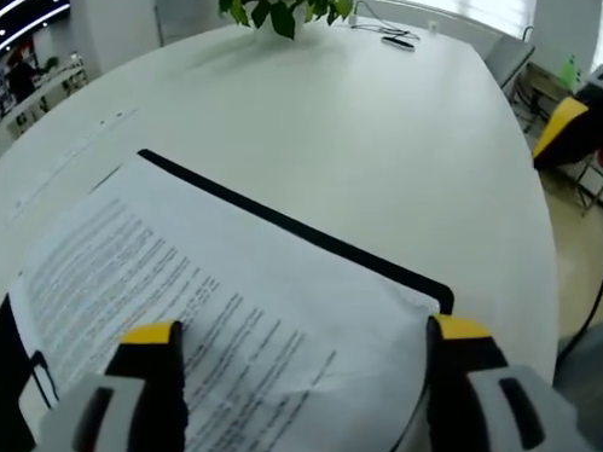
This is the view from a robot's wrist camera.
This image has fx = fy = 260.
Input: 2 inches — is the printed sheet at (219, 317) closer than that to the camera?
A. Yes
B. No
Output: B
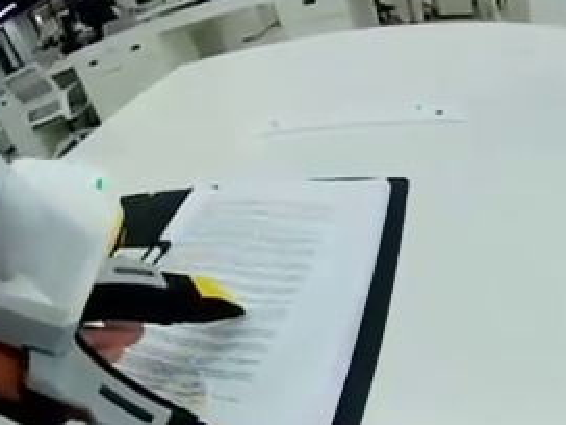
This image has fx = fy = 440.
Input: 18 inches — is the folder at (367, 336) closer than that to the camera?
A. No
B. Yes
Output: B
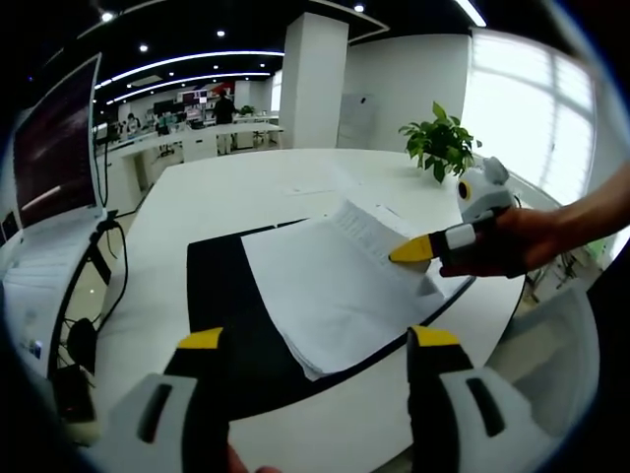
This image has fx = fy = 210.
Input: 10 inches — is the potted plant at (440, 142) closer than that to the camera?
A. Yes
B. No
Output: B
